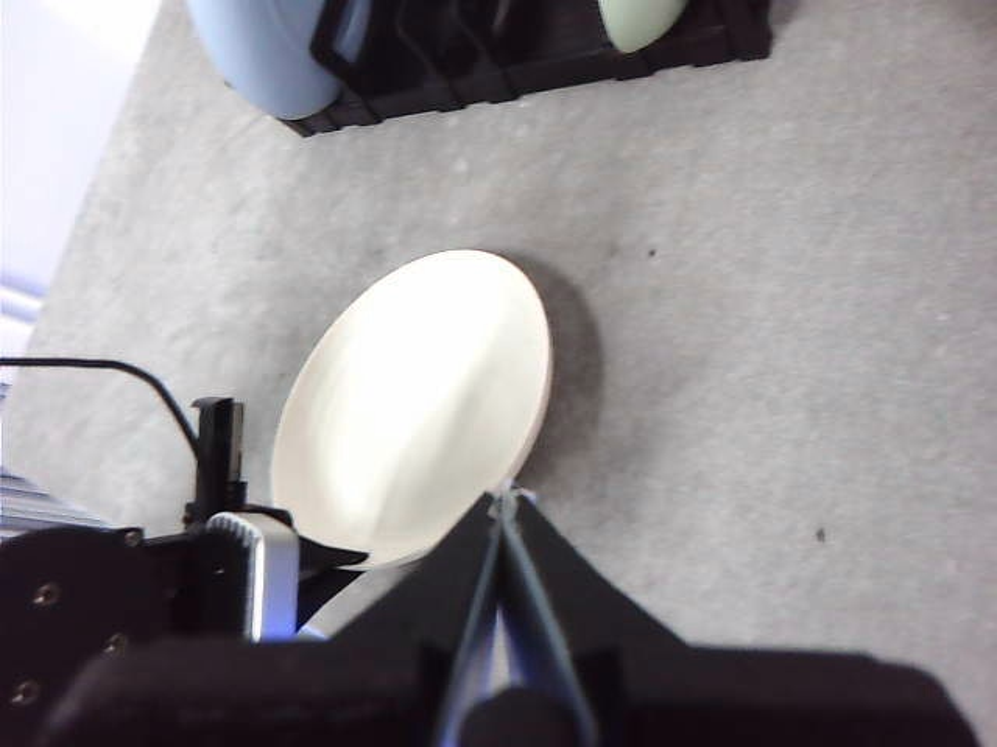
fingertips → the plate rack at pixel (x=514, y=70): 15.3 in
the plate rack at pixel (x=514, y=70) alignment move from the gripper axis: right: 0.1 in, up: 3.5 in
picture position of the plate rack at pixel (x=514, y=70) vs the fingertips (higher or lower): higher
